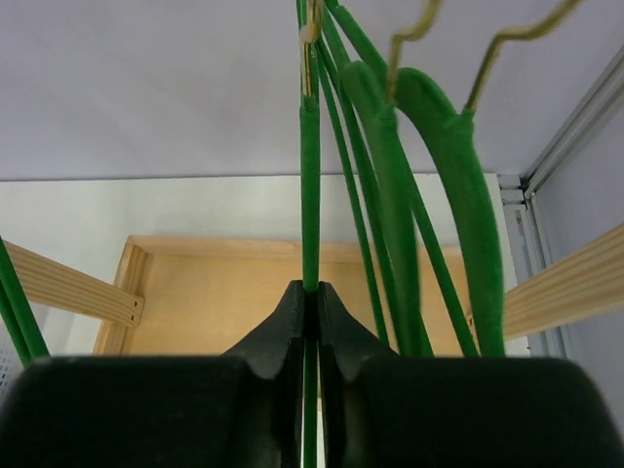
| estimated depth of the surface at (276, 75) | 19.3 inches |
| the surface at (529, 237) depth value | 25.3 inches |
| depth reading for the surface at (392, 365) | 1.3 inches |
| closest to lens, the surface at (48, 299) or the surface at (329, 130) | the surface at (48, 299) |
| measured distance the surface at (591, 171) to the surface at (48, 299) | 28.1 inches |
| camera-to-surface at (72, 342) distance | 23.7 inches |
| straight-line distance the surface at (72, 342) to the surface at (329, 130) | 20.8 inches |
| the surface at (591, 171) camera distance | 21.0 inches |
